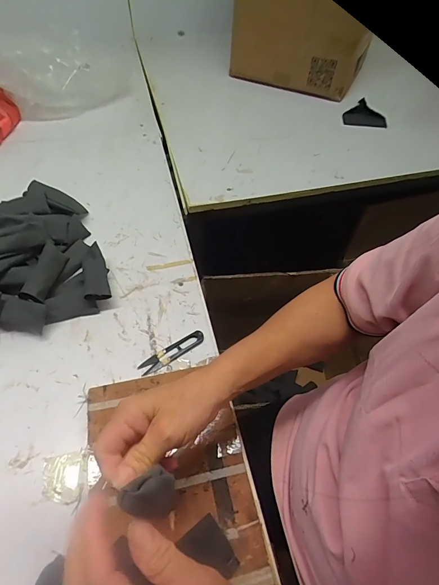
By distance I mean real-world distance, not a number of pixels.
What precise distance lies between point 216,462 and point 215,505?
0.044 m

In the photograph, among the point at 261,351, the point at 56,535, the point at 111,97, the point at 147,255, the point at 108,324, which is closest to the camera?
the point at 261,351

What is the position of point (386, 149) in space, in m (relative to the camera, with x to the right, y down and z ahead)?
(0.434, -0.371, 0.872)

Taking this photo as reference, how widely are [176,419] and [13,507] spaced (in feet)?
0.870

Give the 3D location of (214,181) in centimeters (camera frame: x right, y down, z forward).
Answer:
(-1.0, -24.2, 73.4)

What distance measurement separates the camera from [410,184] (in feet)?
2.593

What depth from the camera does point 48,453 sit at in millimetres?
408

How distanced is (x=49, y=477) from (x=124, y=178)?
0.552 meters

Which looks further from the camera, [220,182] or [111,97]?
[111,97]

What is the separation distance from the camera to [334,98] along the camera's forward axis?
90.3 cm

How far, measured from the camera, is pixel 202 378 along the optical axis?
28.3 centimetres

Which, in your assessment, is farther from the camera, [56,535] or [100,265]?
[100,265]

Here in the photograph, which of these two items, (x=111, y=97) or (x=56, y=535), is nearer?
(x=56, y=535)

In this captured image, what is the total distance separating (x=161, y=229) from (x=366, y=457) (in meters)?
0.488

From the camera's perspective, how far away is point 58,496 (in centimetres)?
37.9

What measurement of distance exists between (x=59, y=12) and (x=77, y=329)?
1114 millimetres

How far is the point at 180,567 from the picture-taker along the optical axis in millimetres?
184

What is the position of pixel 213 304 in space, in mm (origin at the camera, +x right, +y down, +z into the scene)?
(-20, 36, 1015)

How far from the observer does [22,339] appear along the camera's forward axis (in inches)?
19.33

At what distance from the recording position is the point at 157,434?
0.844 feet

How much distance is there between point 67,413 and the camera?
0.437 meters

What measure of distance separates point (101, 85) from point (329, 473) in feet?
3.044

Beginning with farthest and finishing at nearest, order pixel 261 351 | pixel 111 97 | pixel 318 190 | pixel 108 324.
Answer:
pixel 111 97 > pixel 318 190 > pixel 108 324 > pixel 261 351
